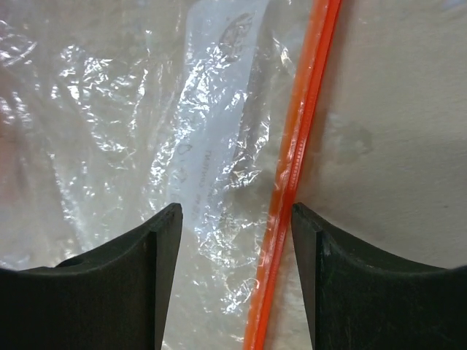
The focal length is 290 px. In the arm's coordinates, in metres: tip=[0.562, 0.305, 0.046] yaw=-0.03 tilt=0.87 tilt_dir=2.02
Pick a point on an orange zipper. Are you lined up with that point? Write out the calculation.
Orange zipper: pixel (323, 18)
Spot straight below the gripper: (256, 199)
Offset right in the picture ~ 0.037 m
Offset up in the picture ~ 0.093 m
Picture right, in the arm's axes = (cos(yaw), sin(yaw)) = (cos(-0.03), sin(-0.03)) = (1.000, -0.030)
Picture up, in the arm's axes = (-sin(yaw), cos(yaw)) = (0.030, 1.000)
Move = offset right * picture right + offset up * picture up = 0.037 * (1.000, -0.030) + 0.093 * (0.030, 1.000) = (0.040, 0.092) m
Target = tip + move = (0.562, 0.305) + (0.040, 0.092) = (0.602, 0.397) m
Length of the move = sqrt(0.040**2 + 0.092**2) = 0.100 m
Lined up (within 0.02 m)? 0.100 >= 0.02, so no
